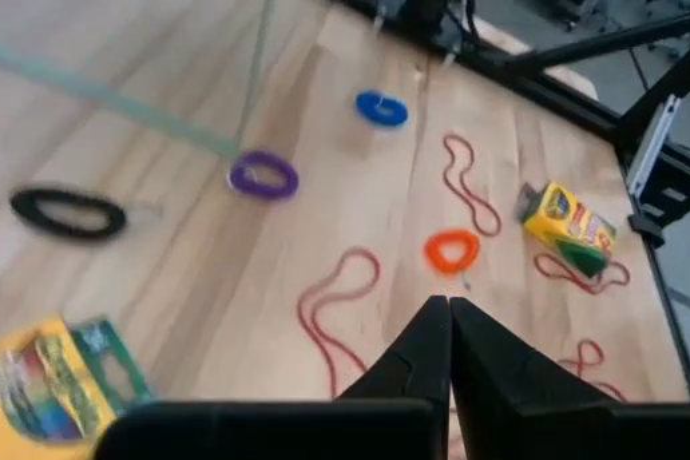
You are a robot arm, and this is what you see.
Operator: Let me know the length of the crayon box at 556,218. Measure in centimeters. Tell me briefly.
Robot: At its longest, the crayon box at 556,218 measures roughly 12.6 centimeters.
